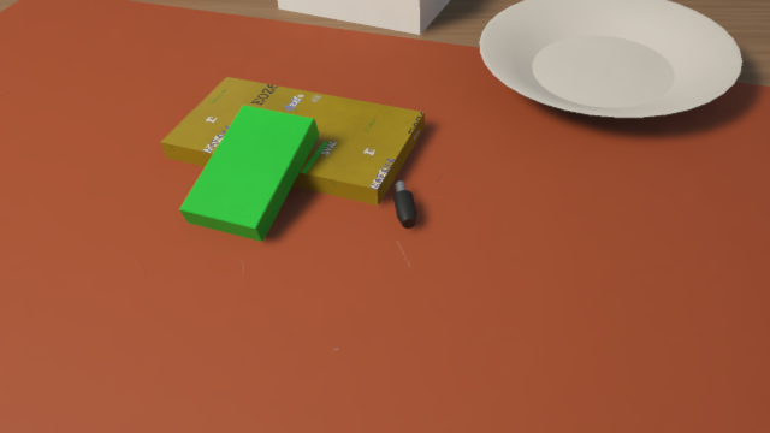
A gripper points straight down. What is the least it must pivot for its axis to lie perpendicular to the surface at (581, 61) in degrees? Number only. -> 0
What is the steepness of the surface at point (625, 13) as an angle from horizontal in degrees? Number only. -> 29
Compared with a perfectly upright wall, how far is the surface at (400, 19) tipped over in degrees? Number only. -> 0
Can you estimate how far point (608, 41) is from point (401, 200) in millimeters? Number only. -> 214
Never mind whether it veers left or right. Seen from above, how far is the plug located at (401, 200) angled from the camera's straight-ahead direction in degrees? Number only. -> 4
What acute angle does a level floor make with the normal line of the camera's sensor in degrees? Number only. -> 42
